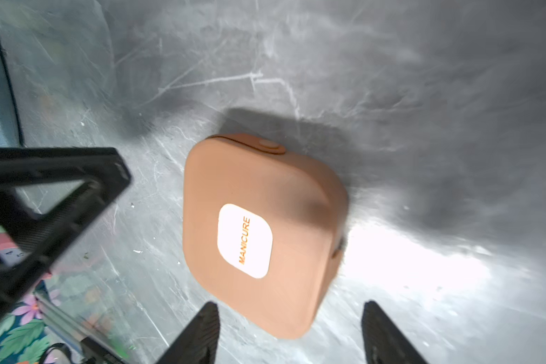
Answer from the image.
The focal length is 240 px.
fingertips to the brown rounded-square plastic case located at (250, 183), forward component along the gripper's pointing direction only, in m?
Approx. 0.051 m.
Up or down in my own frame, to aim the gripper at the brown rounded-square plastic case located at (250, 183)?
Up.
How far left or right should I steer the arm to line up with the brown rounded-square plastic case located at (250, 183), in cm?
Left 1.6 cm.
